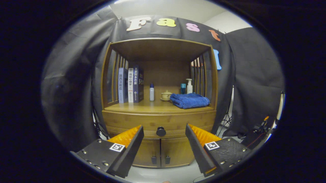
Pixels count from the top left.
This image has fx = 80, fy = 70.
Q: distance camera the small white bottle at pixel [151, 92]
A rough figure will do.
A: 0.57 m, roughly.
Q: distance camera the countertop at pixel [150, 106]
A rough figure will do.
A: 0.42 m, roughly.
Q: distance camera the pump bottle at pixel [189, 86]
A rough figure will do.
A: 0.60 m, roughly.
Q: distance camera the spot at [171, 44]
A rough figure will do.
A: 0.37 m, roughly.
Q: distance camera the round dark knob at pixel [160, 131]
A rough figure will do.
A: 0.29 m, roughly.
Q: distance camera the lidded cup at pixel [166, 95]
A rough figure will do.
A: 0.56 m, roughly.
